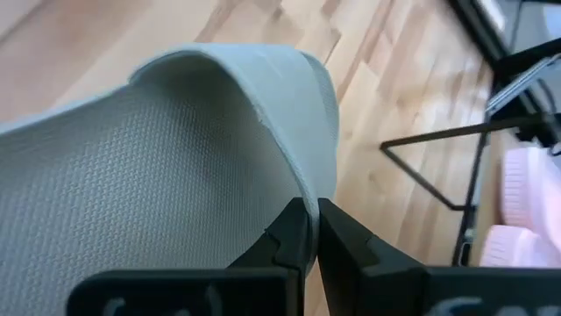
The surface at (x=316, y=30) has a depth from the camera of 35.9 centimetres.
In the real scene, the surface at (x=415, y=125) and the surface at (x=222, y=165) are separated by 39.7 centimetres, point to point.
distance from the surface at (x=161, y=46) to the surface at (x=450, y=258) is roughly 50.1 centimetres
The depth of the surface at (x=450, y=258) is 45.2 centimetres.
